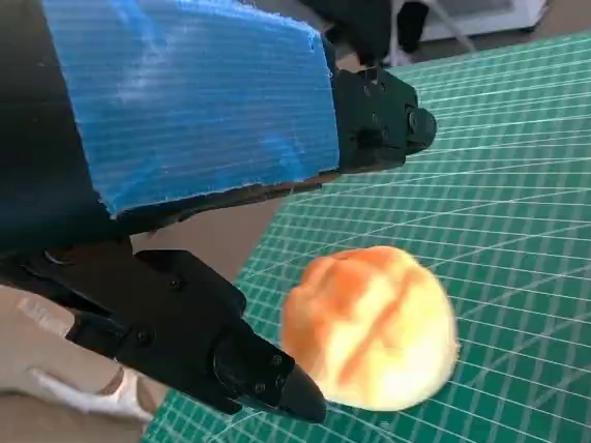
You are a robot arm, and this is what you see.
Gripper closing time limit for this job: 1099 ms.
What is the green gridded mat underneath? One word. Bun
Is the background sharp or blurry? The background looks blurry.
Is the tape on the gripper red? No, the tape is blue.
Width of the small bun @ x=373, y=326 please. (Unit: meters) 0.073
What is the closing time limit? 1099 ms
